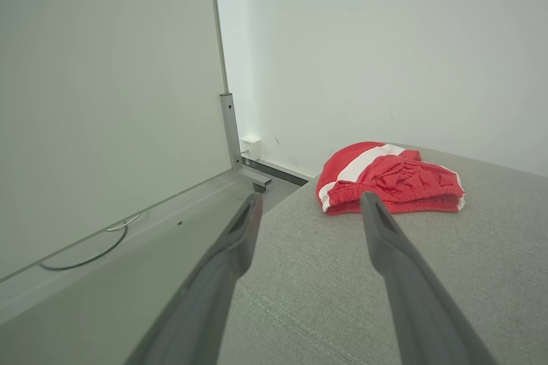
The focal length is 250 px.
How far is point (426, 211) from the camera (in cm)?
33.5
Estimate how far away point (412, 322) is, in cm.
6.5
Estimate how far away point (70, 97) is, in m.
0.550
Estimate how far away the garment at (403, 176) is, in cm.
38.3
